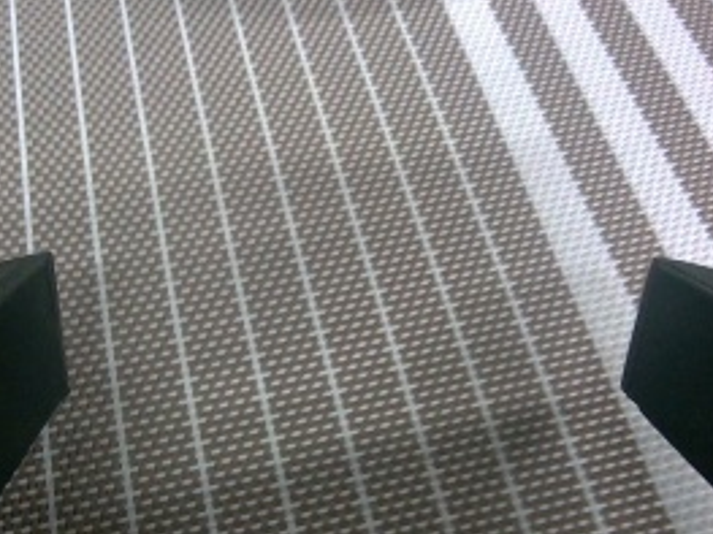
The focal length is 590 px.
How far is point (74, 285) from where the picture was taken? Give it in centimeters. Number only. 11
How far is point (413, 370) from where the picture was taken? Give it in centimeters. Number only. 11
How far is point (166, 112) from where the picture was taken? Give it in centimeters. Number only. 12
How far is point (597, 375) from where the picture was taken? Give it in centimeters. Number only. 12
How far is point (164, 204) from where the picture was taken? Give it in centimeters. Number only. 12
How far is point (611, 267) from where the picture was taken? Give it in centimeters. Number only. 12
